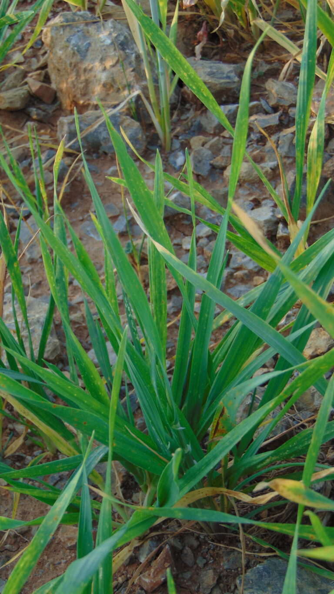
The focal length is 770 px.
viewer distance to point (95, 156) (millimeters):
1100
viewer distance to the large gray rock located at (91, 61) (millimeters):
1148
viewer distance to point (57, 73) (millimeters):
1164
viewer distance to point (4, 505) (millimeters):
812
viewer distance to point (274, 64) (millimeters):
1139
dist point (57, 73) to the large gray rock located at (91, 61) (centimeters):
6
